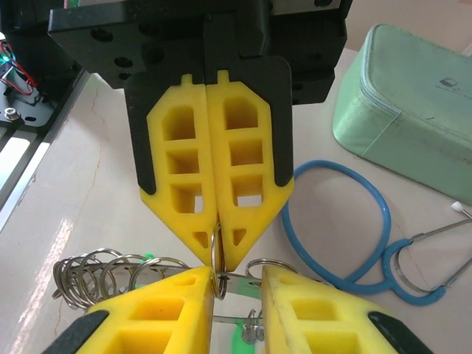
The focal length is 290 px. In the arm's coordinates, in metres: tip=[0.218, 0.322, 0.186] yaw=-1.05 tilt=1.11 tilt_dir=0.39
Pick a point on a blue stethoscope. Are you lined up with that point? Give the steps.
Blue stethoscope: pixel (382, 252)
Going straight down, the gripper lands at: (184, 342)
Gap right in the image ~ 0.206 m
Gap up in the image ~ 0.093 m
Image right, in the arm's axes = (cos(yaw), sin(yaw)) = (cos(-1.05), sin(-1.05)) = (0.498, -0.867)
Image up, in the arm's axes = (-sin(yaw), cos(yaw)) = (0.867, 0.498)
Move = gap right * image right + gap up * image up = 0.206 * (0.498, -0.867) + 0.093 * (0.867, 0.498) = (0.183, -0.132) m
New position = tip + move = (0.218, 0.322) + (0.183, -0.132) = (0.401, 0.190) m
Distance to move = sqrt(0.183**2 + (-0.132)**2) = 0.226 m
Lined up (within 0.02 m)? 0.226 >= 0.02, so no
